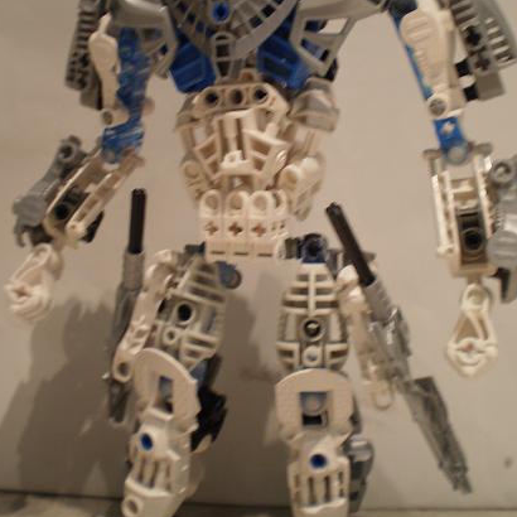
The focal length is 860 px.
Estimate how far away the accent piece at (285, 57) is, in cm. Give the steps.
Edges: (277, 29), (297, 93)
Real size ~ 1.9 cm
Size in the image = sqrt((297 - 277)**2 + (93 - 29)**2) = 67 px
Distance from the camera = focal length * real size / size in the image = 860 * 1.9 / 67 = 24.4 cm
